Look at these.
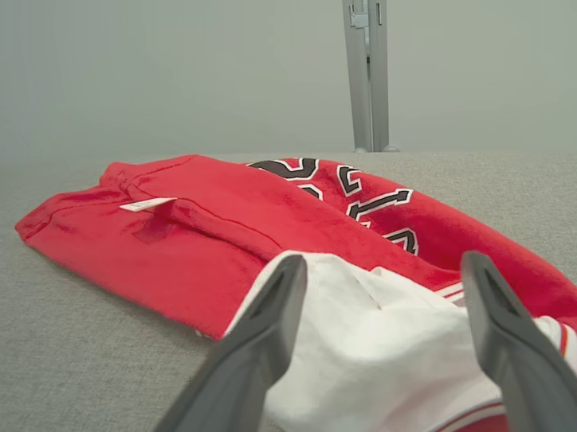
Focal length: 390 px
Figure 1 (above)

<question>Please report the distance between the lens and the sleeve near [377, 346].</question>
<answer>13.3 cm</answer>
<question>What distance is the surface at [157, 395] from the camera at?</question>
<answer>22.4 cm</answer>
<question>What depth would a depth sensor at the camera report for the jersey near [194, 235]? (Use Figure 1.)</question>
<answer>29.0 cm</answer>
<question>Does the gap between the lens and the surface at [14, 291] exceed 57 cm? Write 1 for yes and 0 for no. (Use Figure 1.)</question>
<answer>0</answer>
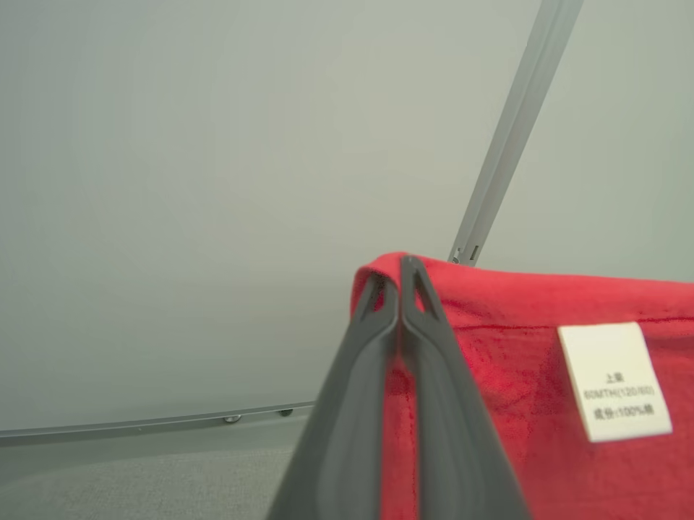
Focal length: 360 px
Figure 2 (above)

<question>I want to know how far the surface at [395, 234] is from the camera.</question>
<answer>49.9 cm</answer>
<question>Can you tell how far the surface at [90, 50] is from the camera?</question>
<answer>31.1 cm</answer>
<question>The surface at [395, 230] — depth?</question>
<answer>49.6 cm</answer>
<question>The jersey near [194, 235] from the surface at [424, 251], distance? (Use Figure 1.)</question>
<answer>15.7 cm</answer>
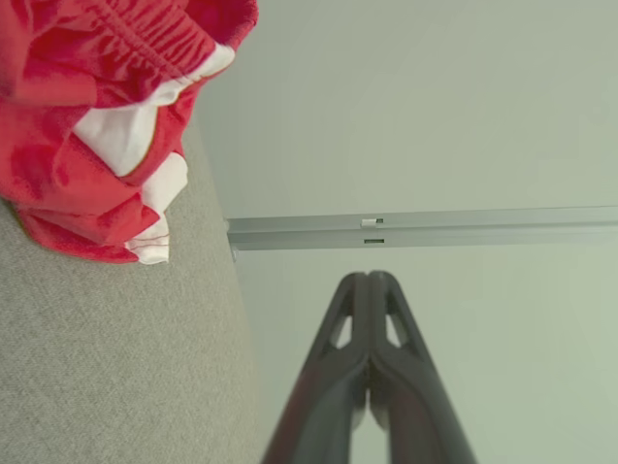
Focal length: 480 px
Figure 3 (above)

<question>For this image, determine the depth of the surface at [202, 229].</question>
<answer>35.5 cm</answer>
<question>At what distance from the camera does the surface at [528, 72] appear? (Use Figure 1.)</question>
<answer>57.7 cm</answer>
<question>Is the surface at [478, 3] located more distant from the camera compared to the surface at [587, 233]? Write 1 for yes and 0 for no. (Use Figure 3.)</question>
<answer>0</answer>
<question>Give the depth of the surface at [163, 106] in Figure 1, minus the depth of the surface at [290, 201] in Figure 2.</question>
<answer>36.7 cm</answer>
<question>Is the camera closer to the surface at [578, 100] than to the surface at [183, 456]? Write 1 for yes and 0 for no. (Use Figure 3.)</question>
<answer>0</answer>
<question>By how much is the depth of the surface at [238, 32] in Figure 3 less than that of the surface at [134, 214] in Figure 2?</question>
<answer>22.7 cm</answer>
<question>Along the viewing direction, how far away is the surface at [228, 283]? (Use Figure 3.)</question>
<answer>39.6 cm</answer>
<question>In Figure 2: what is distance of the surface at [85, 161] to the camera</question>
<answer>38.0 cm</answer>
